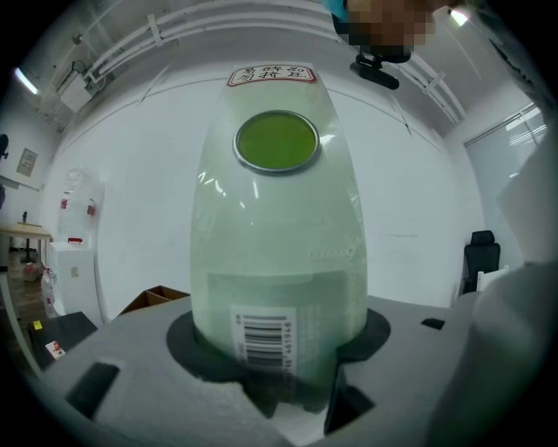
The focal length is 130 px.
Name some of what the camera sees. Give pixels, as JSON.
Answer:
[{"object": "barcode", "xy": [261, 336]}]

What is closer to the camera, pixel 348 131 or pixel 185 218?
pixel 185 218

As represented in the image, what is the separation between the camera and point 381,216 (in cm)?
60.9

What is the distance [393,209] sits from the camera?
2.060ft

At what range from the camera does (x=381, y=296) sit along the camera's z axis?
1.798 feet

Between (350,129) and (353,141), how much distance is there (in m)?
0.106

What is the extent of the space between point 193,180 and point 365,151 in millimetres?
957

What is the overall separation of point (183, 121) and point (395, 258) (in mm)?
1468

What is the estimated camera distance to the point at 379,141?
0.696 metres

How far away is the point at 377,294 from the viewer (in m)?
0.546

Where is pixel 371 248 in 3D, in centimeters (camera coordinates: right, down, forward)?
(46.3, 13.2, 57.7)

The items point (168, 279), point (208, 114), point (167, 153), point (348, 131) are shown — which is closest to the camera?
point (168, 279)

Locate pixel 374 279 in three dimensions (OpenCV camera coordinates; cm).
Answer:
(48.5, 29.5, 55.6)

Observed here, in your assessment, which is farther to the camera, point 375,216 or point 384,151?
point 384,151

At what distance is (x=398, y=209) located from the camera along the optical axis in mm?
634

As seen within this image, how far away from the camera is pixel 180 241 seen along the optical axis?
0.487m

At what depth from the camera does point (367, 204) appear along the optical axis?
60.7 cm

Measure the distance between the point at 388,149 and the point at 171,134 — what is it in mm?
1400
